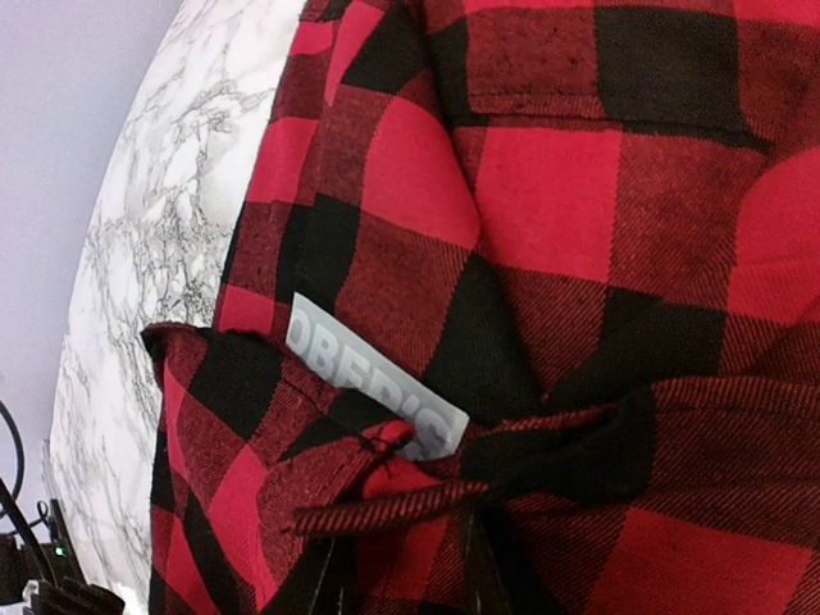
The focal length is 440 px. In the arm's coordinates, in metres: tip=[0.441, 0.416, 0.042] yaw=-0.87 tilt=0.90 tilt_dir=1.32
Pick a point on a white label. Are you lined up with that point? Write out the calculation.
White label: pixel (337, 355)
Spot straight below the gripper: (404, 528)
Error right in the image ≈ -0.030 m
Error up in the image ≈ 0.044 m
Image right, in the arm's axes = (cos(yaw), sin(yaw)) = (cos(-0.87), sin(-0.87)) = (0.645, -0.764)
Image up, in the arm's axes = (-sin(yaw), cos(yaw)) = (0.764, 0.645)
Move = error right · image right + error up · image up = -0.030 · (0.645, -0.764) + 0.044 · (0.764, 0.645) = (0.014, 0.051) m
Target = tip + move = (0.441, 0.416) + (0.014, 0.051) = (0.455, 0.467) m
Length of the move = √(0.014² + 0.051²) = 0.053 m
Lined up (within 0.02 m)? 0.053 ≥ 0.02, so no
